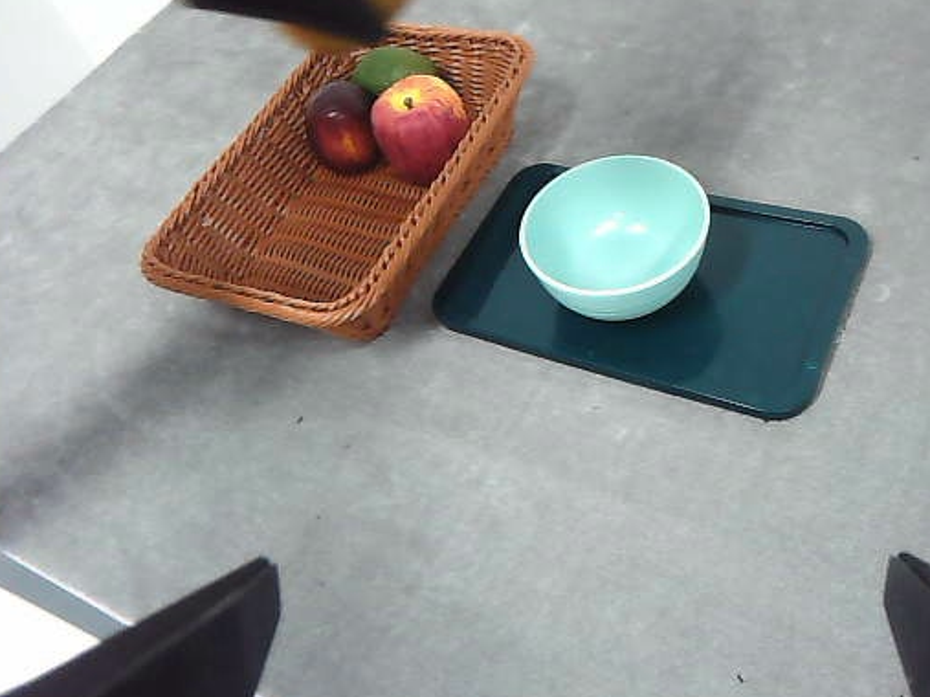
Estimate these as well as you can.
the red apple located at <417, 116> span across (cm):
6.8
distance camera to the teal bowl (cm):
56.3
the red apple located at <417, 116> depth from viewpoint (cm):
59.0
